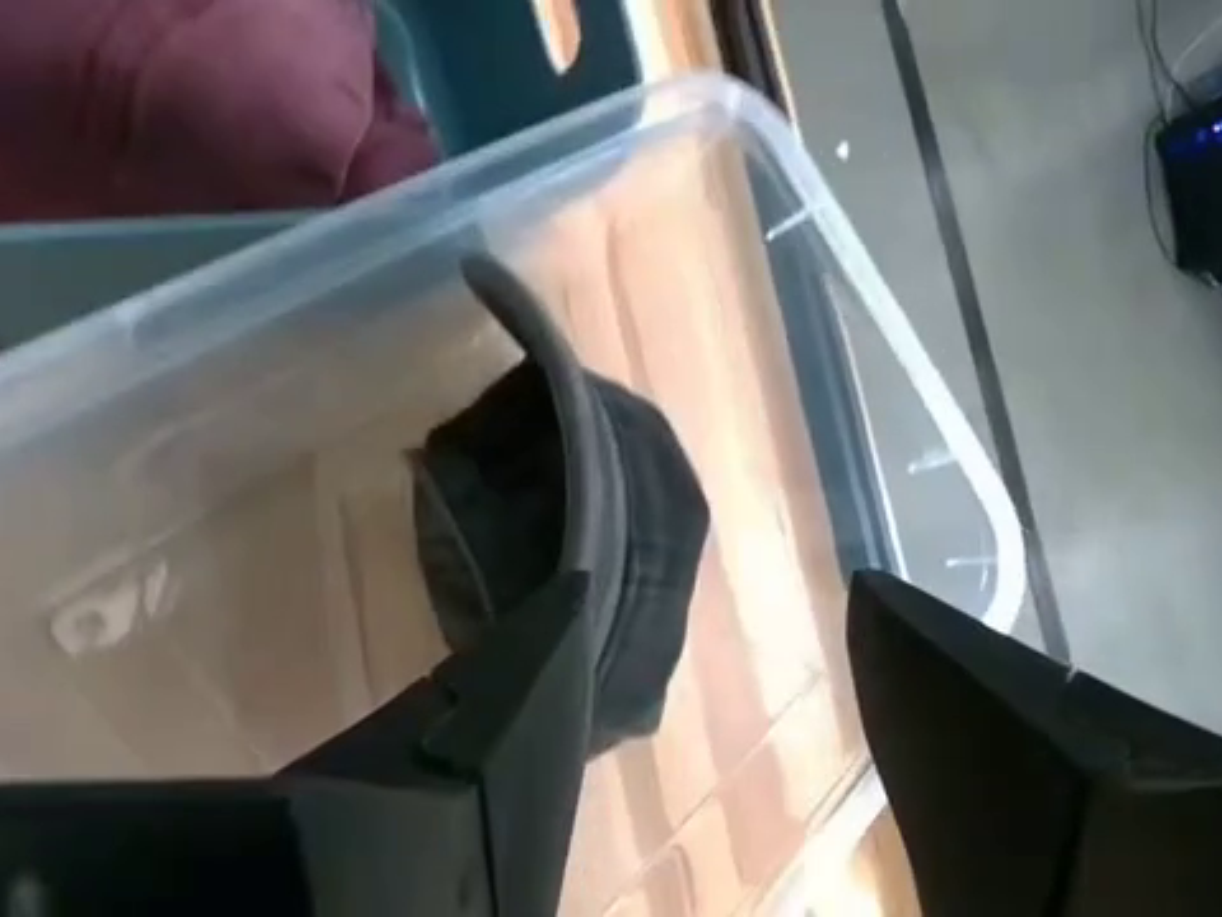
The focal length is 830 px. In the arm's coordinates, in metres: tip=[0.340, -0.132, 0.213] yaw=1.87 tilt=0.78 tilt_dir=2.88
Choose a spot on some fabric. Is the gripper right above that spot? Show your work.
Fabric: pixel (49, 110)
Going straight down, the gripper lands at: (397, 661)
Error right in the image: about -0.112 m
Error up in the image: about 0.120 m
Image right, in the arm's axes = (cos(yaw), sin(yaw)) = (cos(1.87), sin(1.87)) = (-0.295, 0.956)
Image up, in the arm's axes = (-sin(yaw), cos(yaw)) = (-0.956, -0.295)
Move = error right * image right + error up * image up = -0.112 * (-0.295, 0.956) + 0.120 * (-0.956, -0.295) = (-0.082, -0.142) m
Goal = tip + move = (0.340, -0.132) + (-0.082, -0.142) = (0.258, -0.274) m
Length of the move = sqrt((-0.082)^2 + (-0.142)^2) = 0.164 m
Lined up (within 0.02 m)? 0.164 >= 0.02, so no
